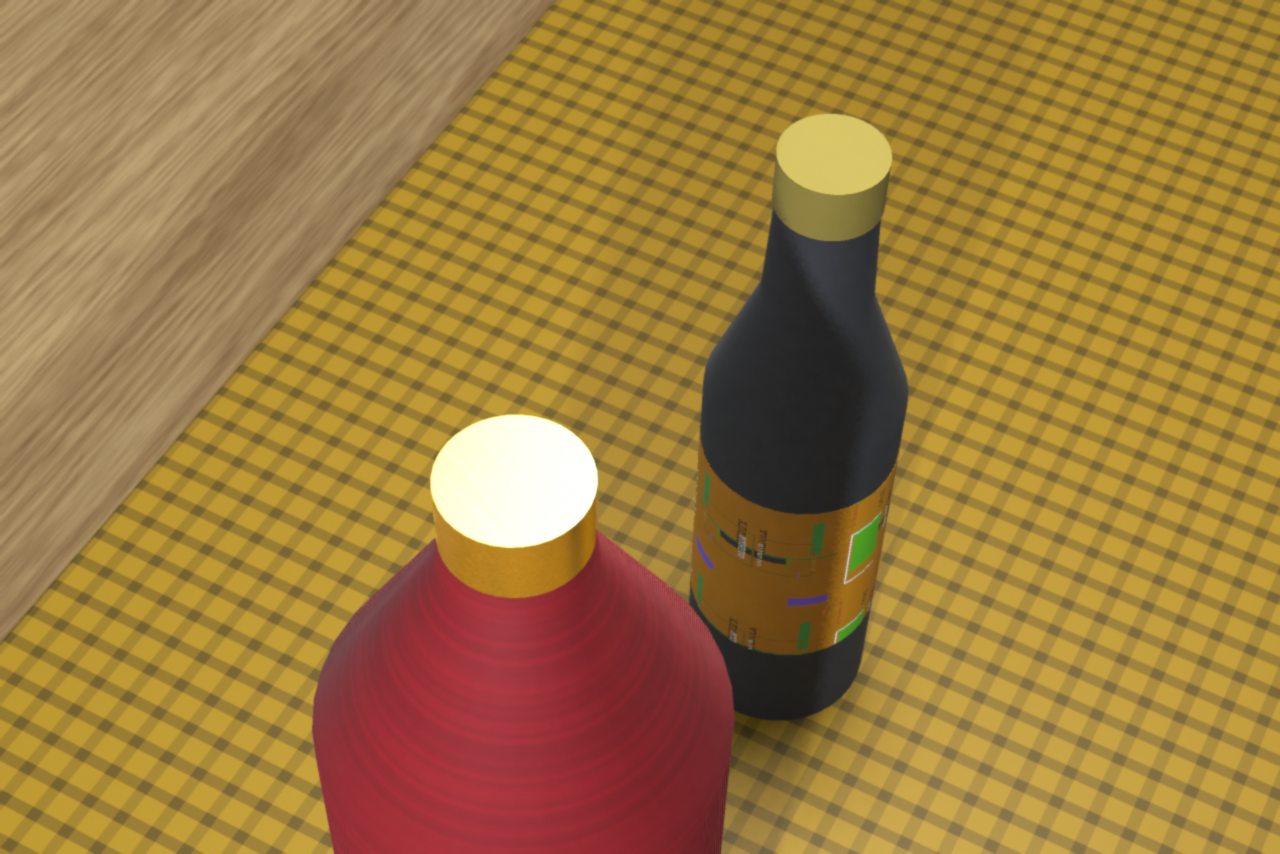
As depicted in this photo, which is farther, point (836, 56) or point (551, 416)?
point (836, 56)

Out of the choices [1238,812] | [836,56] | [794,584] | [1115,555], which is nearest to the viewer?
[794,584]

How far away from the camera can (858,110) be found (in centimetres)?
91.0

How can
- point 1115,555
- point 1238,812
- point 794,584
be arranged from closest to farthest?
point 794,584 < point 1238,812 < point 1115,555

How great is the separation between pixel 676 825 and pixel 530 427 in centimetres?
9.1

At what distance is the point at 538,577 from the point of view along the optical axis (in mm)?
392

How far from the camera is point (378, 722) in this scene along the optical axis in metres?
0.42

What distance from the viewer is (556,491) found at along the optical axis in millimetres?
391

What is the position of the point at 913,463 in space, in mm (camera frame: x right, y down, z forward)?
(100, 13, 792)

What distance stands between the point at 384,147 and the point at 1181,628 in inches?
49.96

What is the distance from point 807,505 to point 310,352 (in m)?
0.26

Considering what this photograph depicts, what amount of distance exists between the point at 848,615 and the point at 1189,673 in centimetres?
13.3

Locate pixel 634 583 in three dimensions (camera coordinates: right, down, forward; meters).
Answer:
(-0.001, 0.031, 0.426)

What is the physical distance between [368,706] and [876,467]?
239 millimetres

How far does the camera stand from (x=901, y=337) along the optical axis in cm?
83.1

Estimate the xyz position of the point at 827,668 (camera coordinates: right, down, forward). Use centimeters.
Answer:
(6.1, 7.8, 70.5)

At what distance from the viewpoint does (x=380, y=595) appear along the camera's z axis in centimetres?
44.2

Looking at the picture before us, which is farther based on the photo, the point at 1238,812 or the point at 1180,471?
the point at 1180,471

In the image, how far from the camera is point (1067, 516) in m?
0.78

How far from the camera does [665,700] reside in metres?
0.43

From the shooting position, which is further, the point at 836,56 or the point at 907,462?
the point at 836,56

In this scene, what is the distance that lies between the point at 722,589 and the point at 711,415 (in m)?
0.07

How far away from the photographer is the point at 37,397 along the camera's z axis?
5.649 ft
